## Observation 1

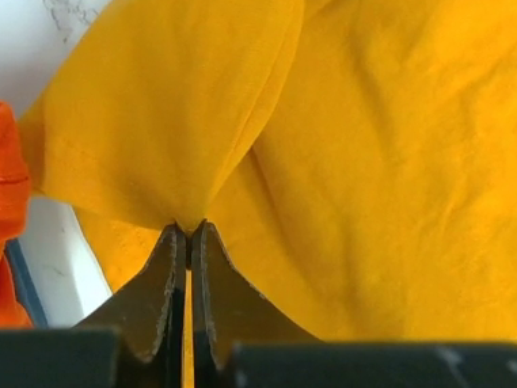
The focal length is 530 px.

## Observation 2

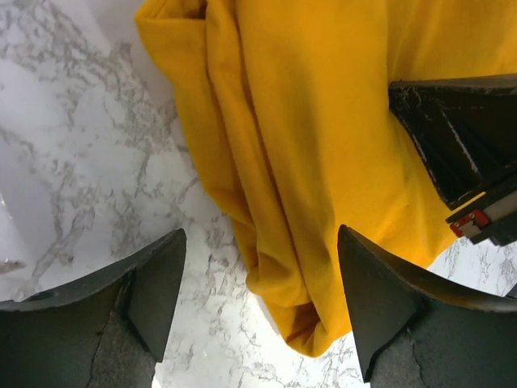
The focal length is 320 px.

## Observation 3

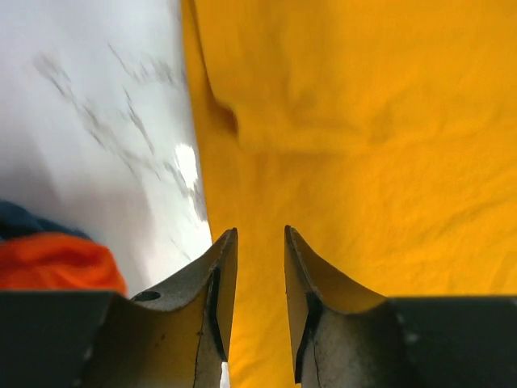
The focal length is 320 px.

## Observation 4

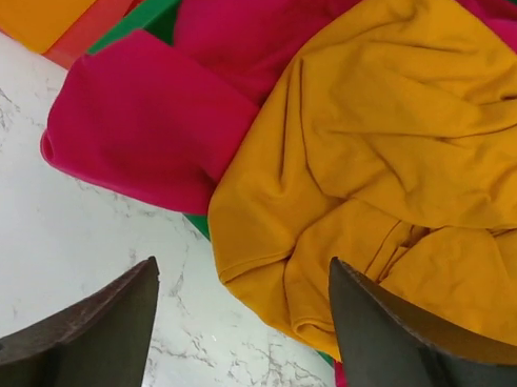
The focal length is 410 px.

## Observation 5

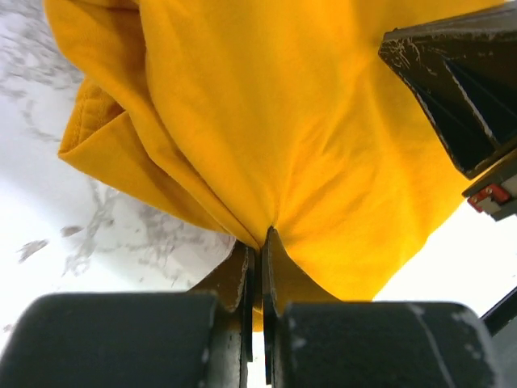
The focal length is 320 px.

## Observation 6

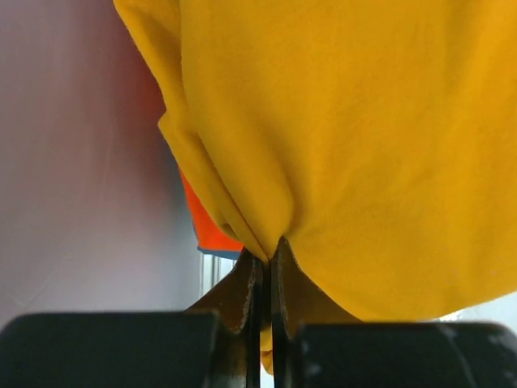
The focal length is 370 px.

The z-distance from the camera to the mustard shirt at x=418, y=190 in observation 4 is 0.216m.
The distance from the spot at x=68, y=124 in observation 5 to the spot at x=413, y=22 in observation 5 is 0.181m.
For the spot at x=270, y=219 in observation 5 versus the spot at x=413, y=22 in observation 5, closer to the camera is the spot at x=270, y=219 in observation 5.
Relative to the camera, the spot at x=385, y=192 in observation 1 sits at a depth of 0.197m.
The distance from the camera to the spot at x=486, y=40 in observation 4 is 0.212m.
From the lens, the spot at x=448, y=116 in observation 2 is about 0.161m away.
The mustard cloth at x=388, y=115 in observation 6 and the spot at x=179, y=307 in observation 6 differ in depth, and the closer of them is the mustard cloth at x=388, y=115 in observation 6.
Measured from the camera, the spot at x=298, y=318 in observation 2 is 0.186m away.
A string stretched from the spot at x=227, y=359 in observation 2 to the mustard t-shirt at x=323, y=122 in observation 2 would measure 0.144m.
